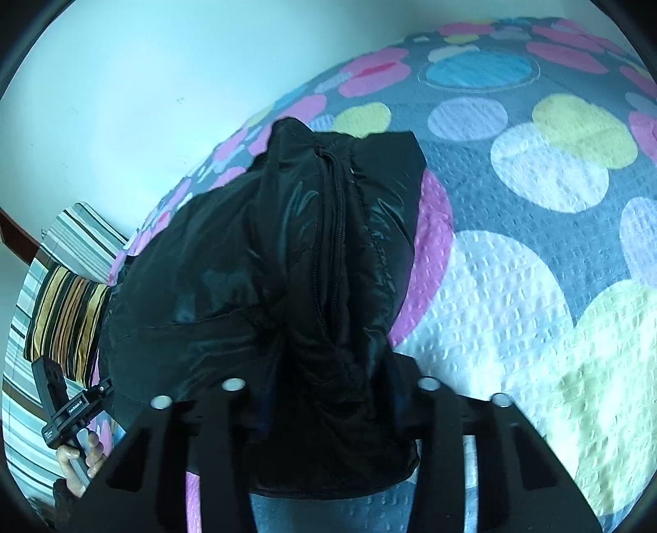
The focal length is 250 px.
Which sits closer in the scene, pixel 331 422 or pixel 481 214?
pixel 331 422

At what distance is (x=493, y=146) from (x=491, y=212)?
0.063 m

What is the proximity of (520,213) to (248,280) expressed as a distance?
15.0 centimetres

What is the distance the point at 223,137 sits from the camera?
591 mm

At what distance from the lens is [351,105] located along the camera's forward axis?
27.1 cm

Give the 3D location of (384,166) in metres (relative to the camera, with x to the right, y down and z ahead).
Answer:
(0.030, -0.063, 0.135)

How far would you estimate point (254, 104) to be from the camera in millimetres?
516

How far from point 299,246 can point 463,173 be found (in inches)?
4.58

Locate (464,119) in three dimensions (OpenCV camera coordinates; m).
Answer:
(0.110, -0.131, 0.160)

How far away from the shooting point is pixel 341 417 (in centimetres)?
9.1

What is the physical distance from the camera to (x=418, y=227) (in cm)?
14.0

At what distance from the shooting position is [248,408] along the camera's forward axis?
6.8 centimetres

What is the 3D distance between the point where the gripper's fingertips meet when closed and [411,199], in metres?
0.089

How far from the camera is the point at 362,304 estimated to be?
104 mm

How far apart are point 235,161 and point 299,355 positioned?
0.409 m

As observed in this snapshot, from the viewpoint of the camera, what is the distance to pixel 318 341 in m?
0.100

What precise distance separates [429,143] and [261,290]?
0.536ft

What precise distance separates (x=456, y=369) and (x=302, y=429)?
2.79 inches

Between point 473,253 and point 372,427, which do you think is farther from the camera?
point 473,253

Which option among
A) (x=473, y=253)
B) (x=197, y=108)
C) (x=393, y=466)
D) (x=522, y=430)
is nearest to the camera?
(x=522, y=430)

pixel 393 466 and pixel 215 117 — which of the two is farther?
pixel 215 117

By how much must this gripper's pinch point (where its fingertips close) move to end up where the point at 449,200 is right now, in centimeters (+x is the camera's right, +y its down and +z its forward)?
(6.9, -8.1, 0.6)

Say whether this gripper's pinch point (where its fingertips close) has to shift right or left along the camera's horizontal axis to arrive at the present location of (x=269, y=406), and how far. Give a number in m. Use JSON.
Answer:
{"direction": "left", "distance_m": 0.022}

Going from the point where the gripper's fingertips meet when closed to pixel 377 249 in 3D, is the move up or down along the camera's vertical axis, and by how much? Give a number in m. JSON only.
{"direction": "up", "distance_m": 0.048}

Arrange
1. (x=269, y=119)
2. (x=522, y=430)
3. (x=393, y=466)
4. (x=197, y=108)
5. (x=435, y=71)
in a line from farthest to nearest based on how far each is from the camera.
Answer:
(x=197, y=108)
(x=269, y=119)
(x=435, y=71)
(x=393, y=466)
(x=522, y=430)

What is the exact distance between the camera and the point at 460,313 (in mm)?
105

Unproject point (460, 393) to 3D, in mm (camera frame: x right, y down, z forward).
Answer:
(54, 50, 88)
